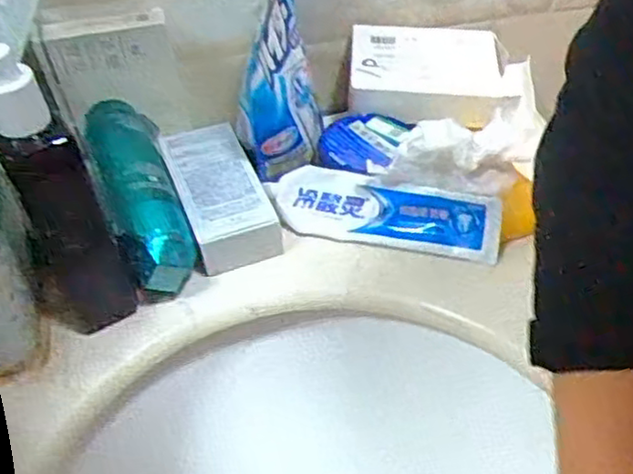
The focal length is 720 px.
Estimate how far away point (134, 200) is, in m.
0.441
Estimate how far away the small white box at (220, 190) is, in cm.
47.0
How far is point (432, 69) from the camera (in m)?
0.511
